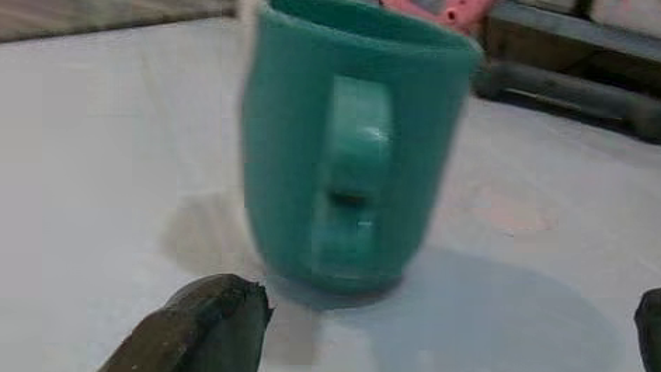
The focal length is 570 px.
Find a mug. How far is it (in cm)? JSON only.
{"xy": [359, 86], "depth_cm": 15.8}
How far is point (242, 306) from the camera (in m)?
0.087
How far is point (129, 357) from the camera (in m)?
0.068
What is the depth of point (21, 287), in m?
0.181
